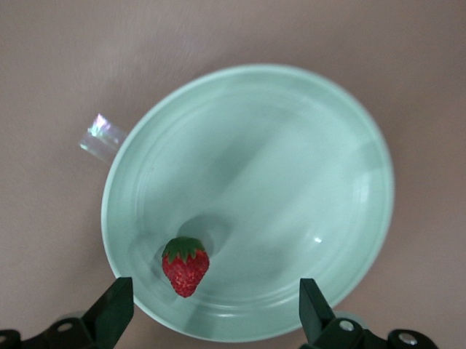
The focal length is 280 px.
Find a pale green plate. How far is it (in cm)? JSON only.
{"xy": [259, 161], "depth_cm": 20.0}
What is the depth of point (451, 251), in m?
0.263
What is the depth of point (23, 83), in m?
0.166
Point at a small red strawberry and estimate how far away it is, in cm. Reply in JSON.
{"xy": [185, 258], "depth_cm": 18.1}
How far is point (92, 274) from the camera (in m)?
0.205
